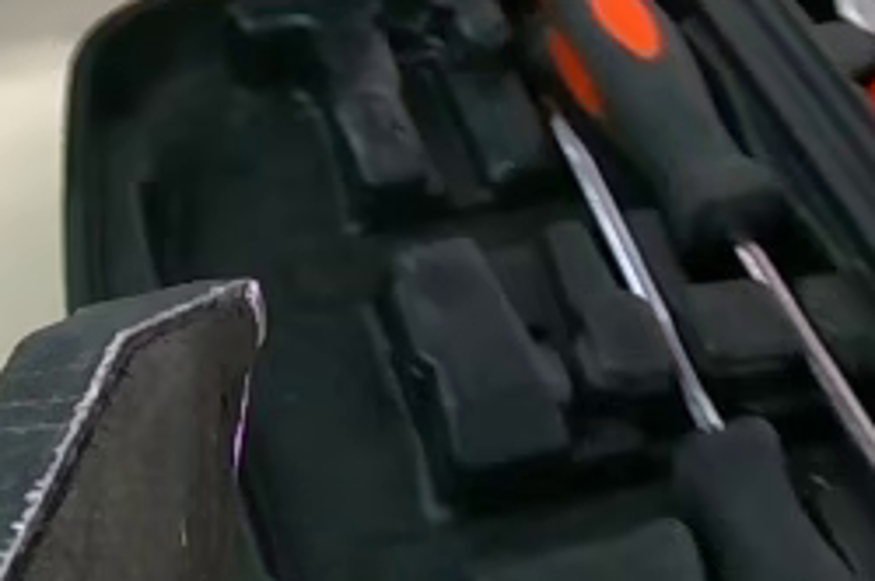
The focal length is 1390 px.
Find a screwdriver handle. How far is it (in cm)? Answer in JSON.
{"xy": [617, 57], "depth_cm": 29.2}
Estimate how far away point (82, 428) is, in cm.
6.9
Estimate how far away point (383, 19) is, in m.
0.313
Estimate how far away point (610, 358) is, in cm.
23.8
